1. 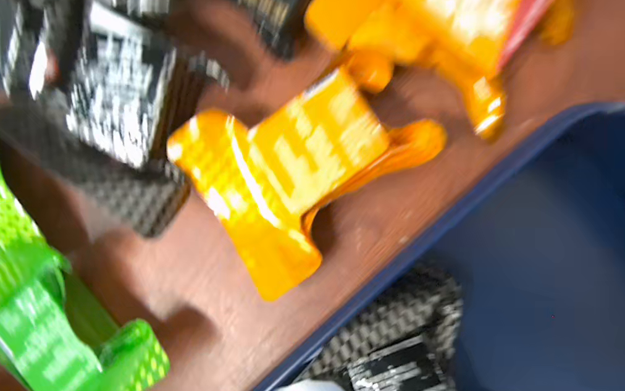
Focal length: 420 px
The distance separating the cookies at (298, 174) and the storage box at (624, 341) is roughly 133 mm.
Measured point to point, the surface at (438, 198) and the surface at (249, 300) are 84 mm apart.
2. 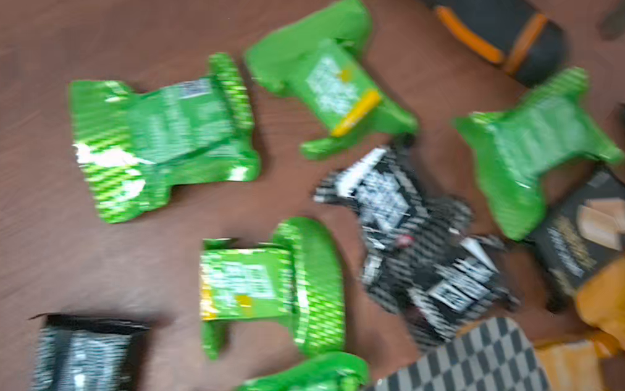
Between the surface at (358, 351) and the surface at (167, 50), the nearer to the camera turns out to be the surface at (358, 351).
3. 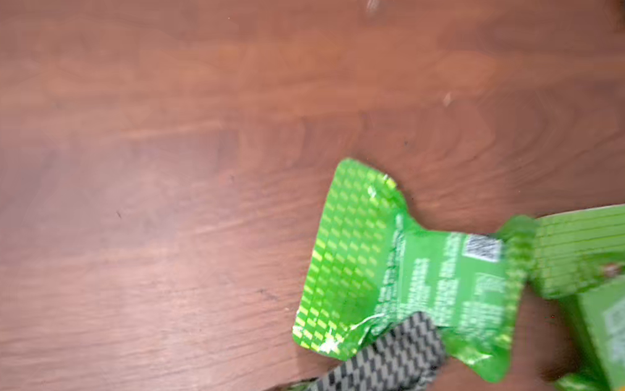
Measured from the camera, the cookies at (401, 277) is 148 mm away.
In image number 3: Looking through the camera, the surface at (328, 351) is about 155 mm away.
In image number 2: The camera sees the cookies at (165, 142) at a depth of 227 mm.
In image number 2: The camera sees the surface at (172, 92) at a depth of 232 mm.
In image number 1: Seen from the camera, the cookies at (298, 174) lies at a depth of 151 mm.
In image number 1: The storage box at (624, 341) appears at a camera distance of 129 mm.
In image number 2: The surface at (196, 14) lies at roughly 256 mm from the camera.
